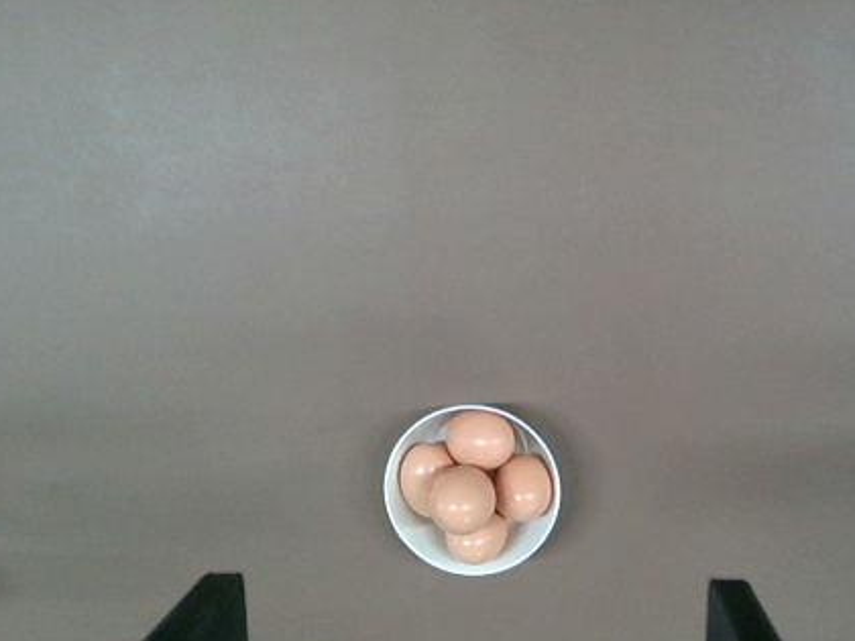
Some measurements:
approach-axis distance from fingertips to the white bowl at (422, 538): 363 mm
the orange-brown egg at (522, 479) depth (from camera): 518 mm
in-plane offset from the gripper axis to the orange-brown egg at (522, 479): right by 6 mm / down by 93 mm
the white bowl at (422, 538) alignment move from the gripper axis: left by 63 mm / down by 141 mm
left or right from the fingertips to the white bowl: left
